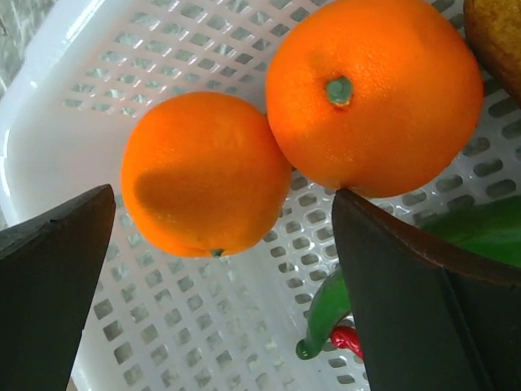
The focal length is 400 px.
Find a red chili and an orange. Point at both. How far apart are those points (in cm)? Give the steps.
Red chili: at (345, 336), depth ~ 19.7 cm
Orange: at (374, 81), depth ~ 11.9 cm
Difference across the image ~ 11.6 cm
Depth difference = 19.7 - 11.9 = 7.8 cm
Straight-line distance = sqrt(difference across the image**2 + depth difference**2) = sqrt(11.6**2 + 7.8**2) = 14.0 cm
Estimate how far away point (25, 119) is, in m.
0.161
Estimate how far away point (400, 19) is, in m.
0.119
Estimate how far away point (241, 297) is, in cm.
21.3
